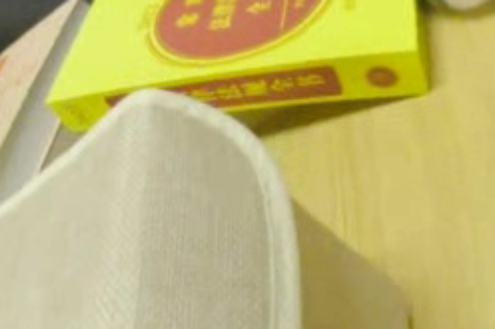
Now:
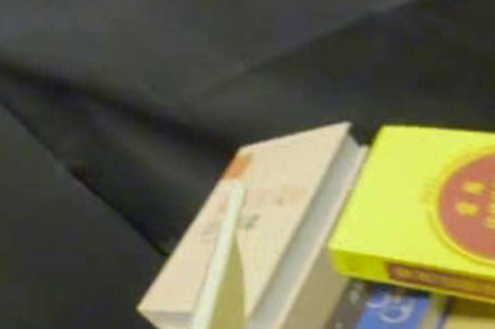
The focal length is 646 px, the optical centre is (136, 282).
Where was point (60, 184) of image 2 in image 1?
out of view
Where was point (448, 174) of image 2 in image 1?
out of view
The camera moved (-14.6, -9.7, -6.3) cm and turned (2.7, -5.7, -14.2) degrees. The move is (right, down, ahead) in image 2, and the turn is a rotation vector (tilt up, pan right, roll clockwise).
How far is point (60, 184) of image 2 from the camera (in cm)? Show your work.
Match in image 1: out of view, so can't triangulate
Depth by eye ≈ 100.4 cm
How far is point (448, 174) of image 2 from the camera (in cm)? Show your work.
Match in image 1: out of view, so can't triangulate
Depth by eye ≈ 50.7 cm
